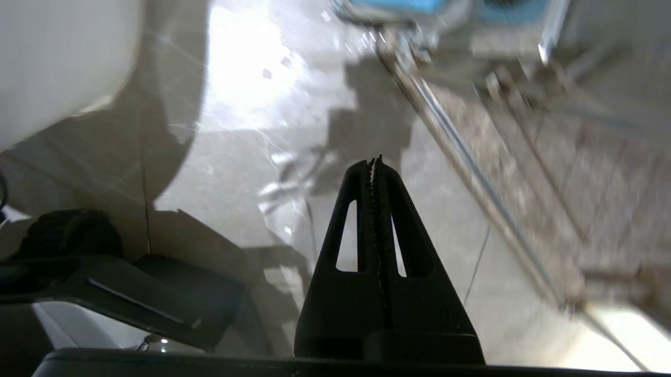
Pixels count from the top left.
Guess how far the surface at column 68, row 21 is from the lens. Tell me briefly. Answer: The depth of the surface at column 68, row 21 is 34.9cm.
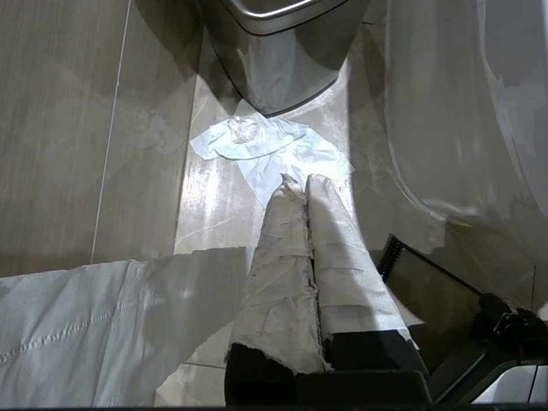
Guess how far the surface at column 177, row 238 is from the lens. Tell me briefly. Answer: The depth of the surface at column 177, row 238 is 61.6cm.
